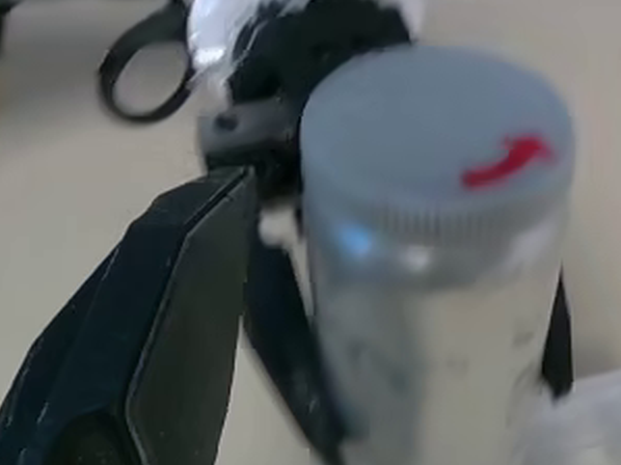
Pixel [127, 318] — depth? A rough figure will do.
4 inches.
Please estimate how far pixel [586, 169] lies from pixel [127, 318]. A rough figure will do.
13 inches.
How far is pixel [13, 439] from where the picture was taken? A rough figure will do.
3 inches.
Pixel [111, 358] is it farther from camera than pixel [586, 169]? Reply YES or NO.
NO.
